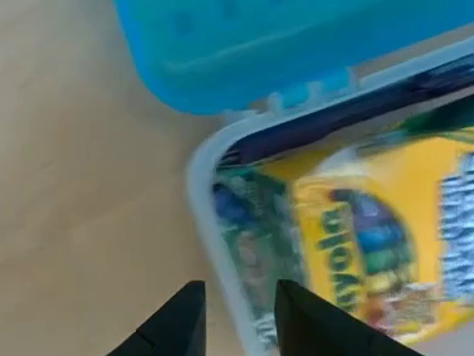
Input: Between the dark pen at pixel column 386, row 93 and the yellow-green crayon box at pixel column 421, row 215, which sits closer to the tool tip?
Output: the yellow-green crayon box
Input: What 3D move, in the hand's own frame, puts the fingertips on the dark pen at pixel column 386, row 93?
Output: 5.6 cm right, 5.2 cm up, 5.6 cm forward
